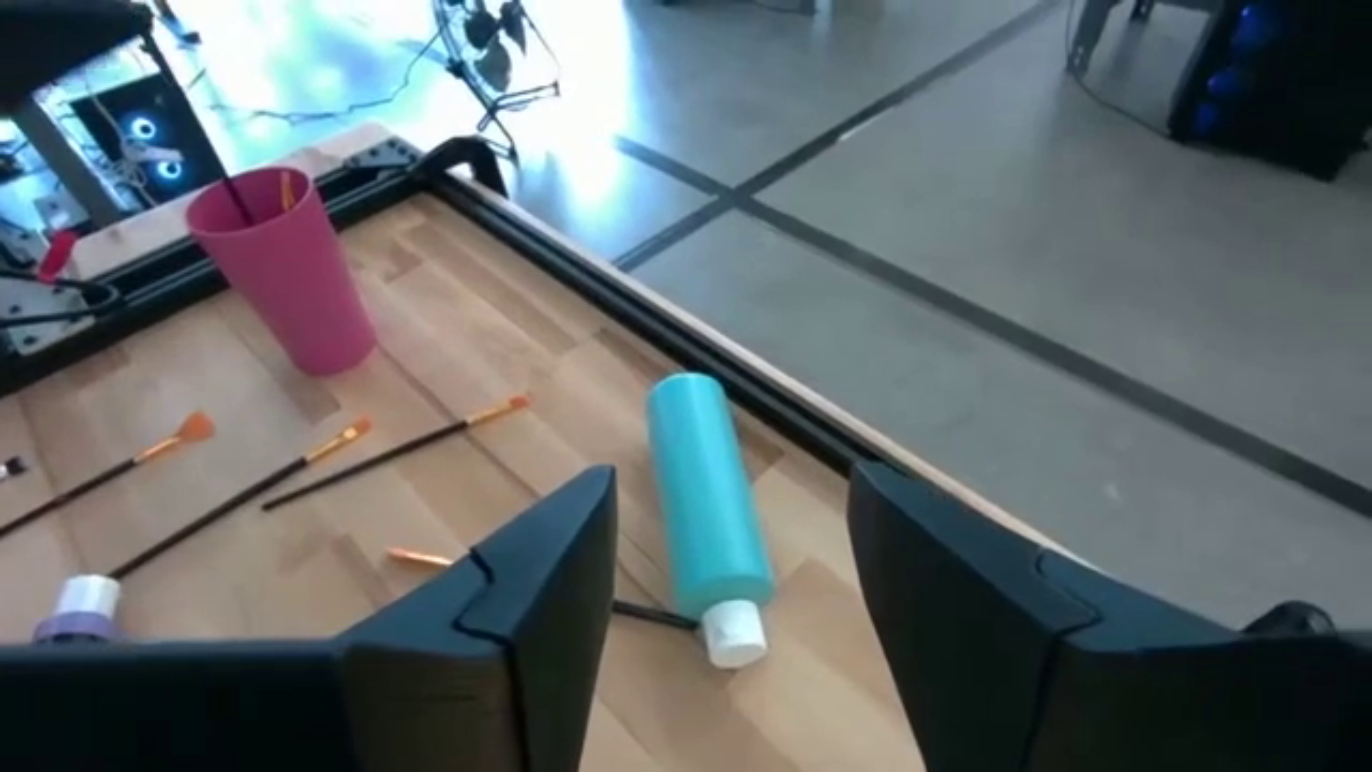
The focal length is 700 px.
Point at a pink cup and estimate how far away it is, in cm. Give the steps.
Pixel: (290, 269)
Endpoints: (238, 174), (321, 374)
Span in the image = sqrt((321 - 238)^2 + (374 - 174)^2) = 217 px
Real span: about 14.1 cm
Distance from the camera = focal length * real span / span in the image = 700 * 14.1 / 217 = 45.5 cm
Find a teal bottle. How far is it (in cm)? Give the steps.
Pixel: (708, 498)
Endpoints: (689, 373), (735, 668)
Span in the image = sqrt((735 - 689)^2 + (668 - 373)^2) = 299 px
Real span: about 16.3 cm
Distance from the camera = focal length * real span / span in the image = 700 * 16.3 / 299 = 38.2 cm
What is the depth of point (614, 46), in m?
2.983
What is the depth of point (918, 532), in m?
0.082
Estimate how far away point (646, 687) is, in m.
0.339
